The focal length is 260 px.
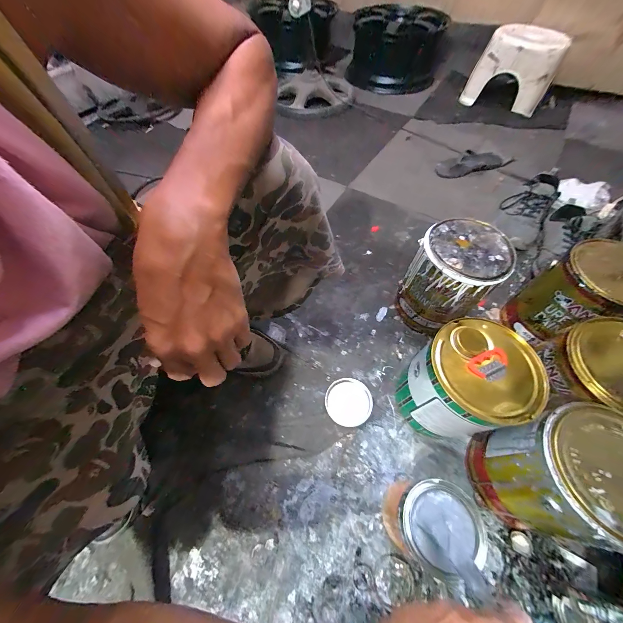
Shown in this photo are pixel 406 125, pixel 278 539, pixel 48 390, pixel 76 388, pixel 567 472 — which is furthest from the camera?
pixel 406 125

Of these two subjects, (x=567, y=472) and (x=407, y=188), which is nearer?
(x=567, y=472)

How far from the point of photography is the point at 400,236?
80.4cm

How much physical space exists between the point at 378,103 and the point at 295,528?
6.058ft

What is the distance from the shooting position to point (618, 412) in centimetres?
36.0

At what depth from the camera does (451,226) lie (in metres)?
0.523

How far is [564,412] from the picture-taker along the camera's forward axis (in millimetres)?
359

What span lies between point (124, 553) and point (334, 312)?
607mm

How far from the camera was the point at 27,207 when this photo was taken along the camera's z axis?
122 mm

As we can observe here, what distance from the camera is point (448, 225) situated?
1.720ft

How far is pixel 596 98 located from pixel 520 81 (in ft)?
1.418

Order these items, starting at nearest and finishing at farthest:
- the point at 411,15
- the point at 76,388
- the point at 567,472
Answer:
the point at 76,388, the point at 567,472, the point at 411,15

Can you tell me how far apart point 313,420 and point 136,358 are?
0.354 m

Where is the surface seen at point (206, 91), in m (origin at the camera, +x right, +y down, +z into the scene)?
(-0.085, -0.179, 0.215)

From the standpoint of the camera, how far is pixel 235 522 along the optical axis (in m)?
0.453

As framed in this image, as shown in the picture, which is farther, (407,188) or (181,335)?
(407,188)

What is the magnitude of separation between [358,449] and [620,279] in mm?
576

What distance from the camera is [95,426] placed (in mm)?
273

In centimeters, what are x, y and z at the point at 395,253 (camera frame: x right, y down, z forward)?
(24.4, -16.9, 76.8)

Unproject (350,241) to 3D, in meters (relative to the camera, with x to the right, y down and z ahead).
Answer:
(0.116, -0.207, 0.778)

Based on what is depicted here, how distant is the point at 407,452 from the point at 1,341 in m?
0.579

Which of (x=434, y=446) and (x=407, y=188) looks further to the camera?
(x=407, y=188)

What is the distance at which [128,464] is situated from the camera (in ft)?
1.035
